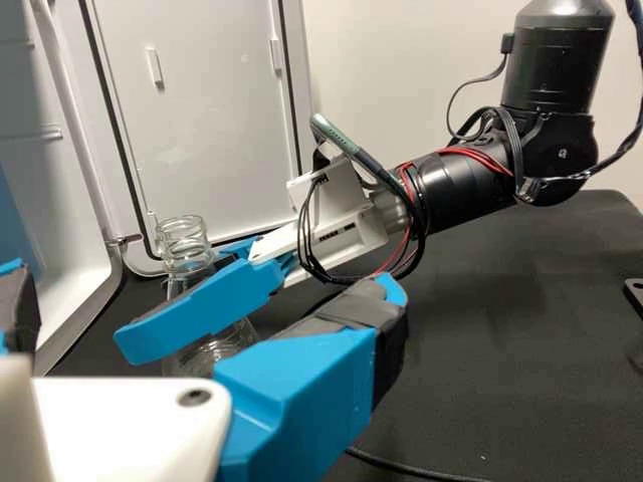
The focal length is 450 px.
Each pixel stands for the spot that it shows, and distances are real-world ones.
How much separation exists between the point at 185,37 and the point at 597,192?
59.2 cm

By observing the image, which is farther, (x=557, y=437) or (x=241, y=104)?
(x=241, y=104)

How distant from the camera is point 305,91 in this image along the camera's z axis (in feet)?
1.820

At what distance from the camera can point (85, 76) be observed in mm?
448

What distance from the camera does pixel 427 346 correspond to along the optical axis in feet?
1.218

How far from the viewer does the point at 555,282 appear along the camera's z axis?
17.55 inches

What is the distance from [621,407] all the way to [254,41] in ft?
1.576

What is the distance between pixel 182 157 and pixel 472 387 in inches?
15.15

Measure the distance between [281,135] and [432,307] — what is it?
0.931ft

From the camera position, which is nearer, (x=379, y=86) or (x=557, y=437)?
(x=557, y=437)

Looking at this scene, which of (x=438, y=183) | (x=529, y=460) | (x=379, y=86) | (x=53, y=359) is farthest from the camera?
(x=379, y=86)

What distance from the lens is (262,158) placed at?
1.832 ft

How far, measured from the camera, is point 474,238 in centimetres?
55.8

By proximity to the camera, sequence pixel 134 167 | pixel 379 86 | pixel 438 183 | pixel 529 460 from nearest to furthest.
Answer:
pixel 529 460, pixel 438 183, pixel 134 167, pixel 379 86

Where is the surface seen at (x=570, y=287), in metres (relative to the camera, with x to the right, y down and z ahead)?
(0.239, 0.043, 0.434)

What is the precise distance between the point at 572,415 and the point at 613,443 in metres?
0.027

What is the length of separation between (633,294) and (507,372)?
0.154 metres

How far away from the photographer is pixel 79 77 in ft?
1.465

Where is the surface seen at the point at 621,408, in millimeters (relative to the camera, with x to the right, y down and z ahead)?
(196, 107, 295)

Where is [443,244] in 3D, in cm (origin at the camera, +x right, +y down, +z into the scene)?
(15.3, 0.2, 55.2)

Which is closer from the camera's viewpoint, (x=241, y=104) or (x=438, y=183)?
(x=438, y=183)

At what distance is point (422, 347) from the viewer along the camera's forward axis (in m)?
0.371

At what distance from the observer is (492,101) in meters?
0.642
